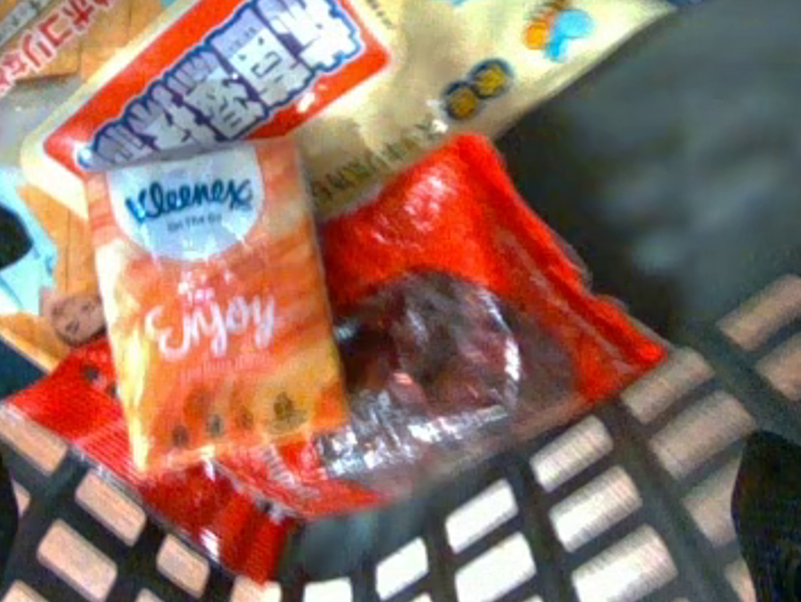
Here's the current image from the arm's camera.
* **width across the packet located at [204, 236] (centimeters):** 5.2
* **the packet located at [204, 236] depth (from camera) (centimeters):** 17.8
